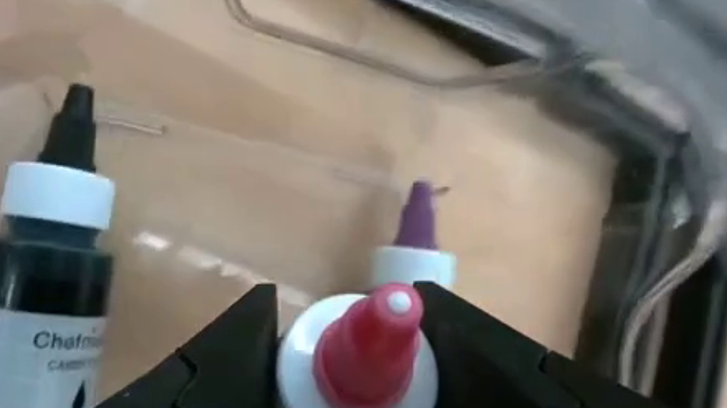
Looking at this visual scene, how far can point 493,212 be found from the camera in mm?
240

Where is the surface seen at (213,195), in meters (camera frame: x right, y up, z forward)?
(-0.052, 0.003, 0.183)

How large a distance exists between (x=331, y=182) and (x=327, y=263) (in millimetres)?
31

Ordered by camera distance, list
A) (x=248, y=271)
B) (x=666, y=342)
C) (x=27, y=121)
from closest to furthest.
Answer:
(x=27, y=121) → (x=248, y=271) → (x=666, y=342)

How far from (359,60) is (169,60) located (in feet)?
0.243

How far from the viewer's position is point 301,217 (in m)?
0.198

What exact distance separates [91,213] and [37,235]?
0.047 feet

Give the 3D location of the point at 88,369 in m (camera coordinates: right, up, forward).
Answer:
(-0.071, -0.043, 0.130)

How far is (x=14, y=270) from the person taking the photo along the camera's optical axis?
0.124 m

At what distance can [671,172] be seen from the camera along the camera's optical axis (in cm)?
26.4

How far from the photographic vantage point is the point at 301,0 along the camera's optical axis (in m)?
0.205

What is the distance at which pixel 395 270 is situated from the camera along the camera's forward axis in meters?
0.183

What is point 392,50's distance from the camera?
223 millimetres

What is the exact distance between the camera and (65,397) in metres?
0.124

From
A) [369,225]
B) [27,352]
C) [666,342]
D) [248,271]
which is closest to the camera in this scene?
[27,352]

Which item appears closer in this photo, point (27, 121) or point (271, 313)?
point (271, 313)

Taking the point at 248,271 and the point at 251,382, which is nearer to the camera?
the point at 251,382

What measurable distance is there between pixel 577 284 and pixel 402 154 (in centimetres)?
10.8

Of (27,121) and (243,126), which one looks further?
(243,126)

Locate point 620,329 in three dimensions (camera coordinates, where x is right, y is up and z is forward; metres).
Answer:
(0.115, -0.057, 0.254)

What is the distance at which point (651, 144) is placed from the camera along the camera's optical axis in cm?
25.9

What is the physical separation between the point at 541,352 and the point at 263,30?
0.159 m

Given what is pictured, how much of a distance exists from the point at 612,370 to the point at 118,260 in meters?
0.213
